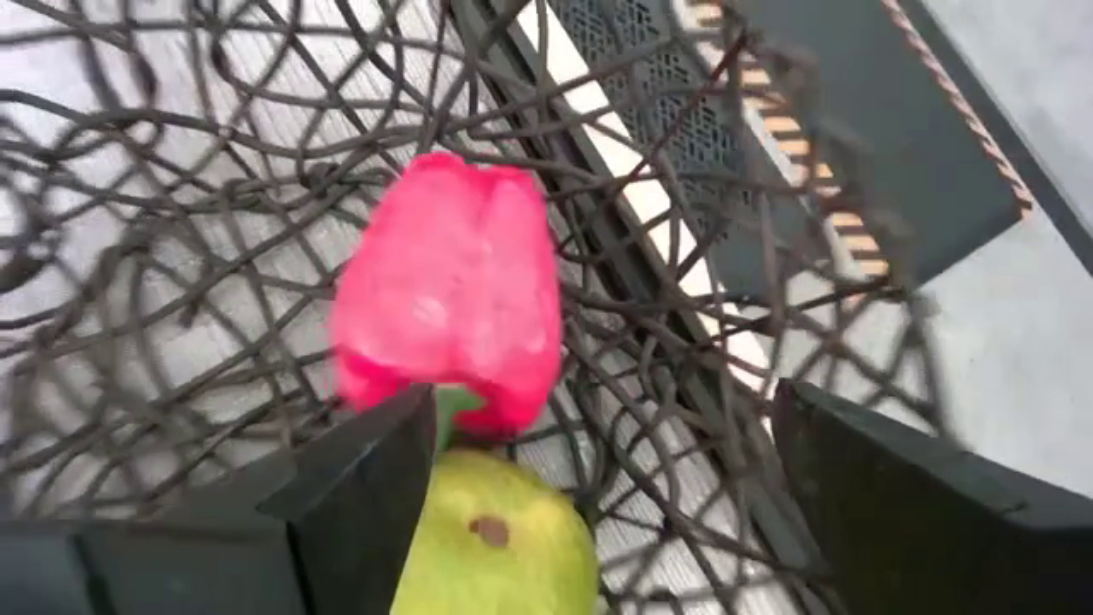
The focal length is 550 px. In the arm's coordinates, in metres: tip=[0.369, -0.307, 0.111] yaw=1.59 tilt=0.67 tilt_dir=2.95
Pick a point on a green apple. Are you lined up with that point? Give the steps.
Green apple: pixel (502, 549)
Going straight down, the gripper lands at: (528, 438)
Offset right in the image ≈ -0.015 m
Offset up in the image ≈ -0.032 m
Image right, in the arm's axes = (cos(yaw), sin(yaw)) = (cos(1.59), sin(1.59)) = (-0.019, 1.000)
Image up, in the arm's axes = (-sin(yaw), cos(yaw)) = (-1.000, -0.019)
Move = offset right × image right + offset up × image up = -0.015 × (-0.019, 1.000) + (-0.032) × (-1.000, -0.019) = (0.032, -0.014) m
New position = tip + move = (0.369, -0.307) + (0.032, -0.014) = (0.401, -0.321) m
Distance to move = √(0.032² + (-0.014)²) = 0.035 m
Lined up (within 0.02 m)? 0.035 ≥ 0.02, so no
